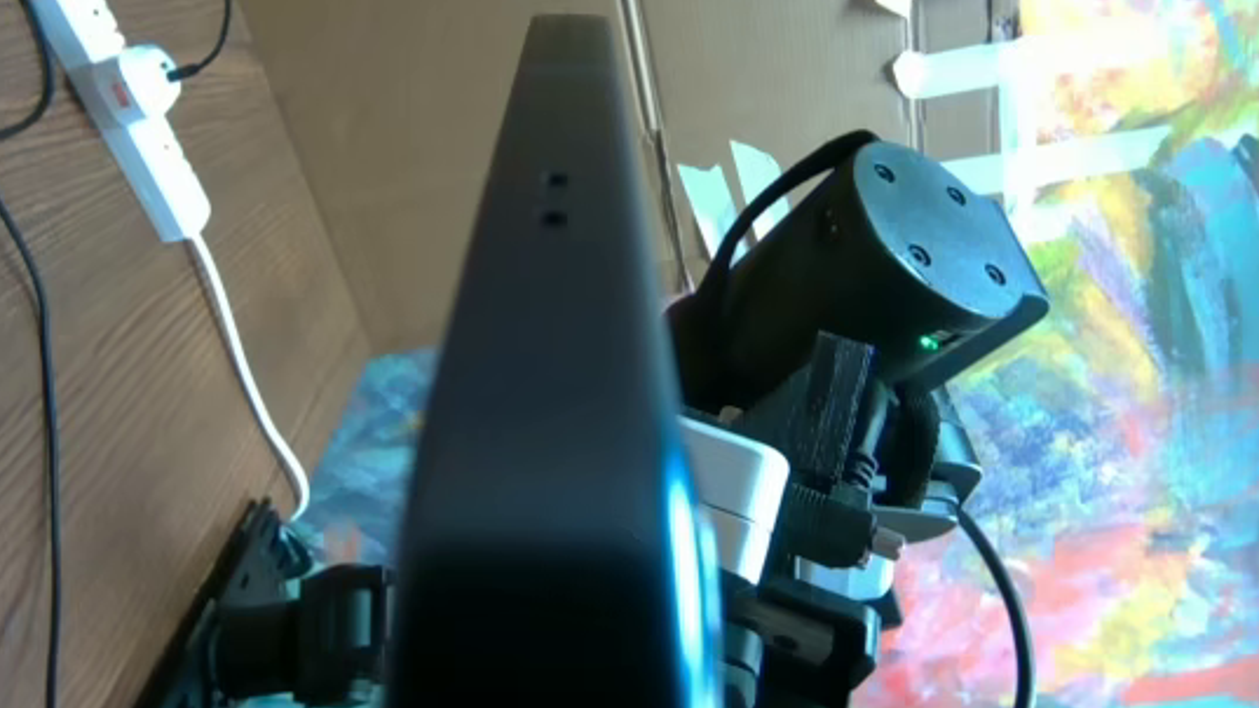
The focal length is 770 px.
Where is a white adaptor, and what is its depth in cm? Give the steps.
Pixel: (125, 87)
Edge pixels: (97, 123), (172, 80)
Span in pixels = sqrt((172 - 97)^2 + (123 - 80)^2) = 86 px
True span: about 6.5 cm
Distance from the camera = focal length * true span / span in pixels = 770 * 6.5 / 86 = 58.2 cm
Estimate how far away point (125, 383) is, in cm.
55.2
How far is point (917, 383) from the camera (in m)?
0.221
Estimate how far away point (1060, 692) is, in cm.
135.0
